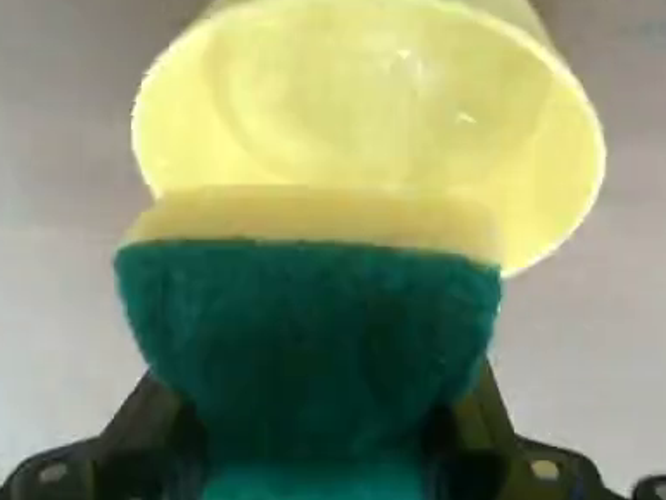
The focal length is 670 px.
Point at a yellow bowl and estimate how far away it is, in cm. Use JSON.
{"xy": [371, 57], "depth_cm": 19.1}
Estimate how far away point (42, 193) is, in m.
0.264
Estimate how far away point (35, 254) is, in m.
0.300
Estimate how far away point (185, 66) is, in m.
0.162
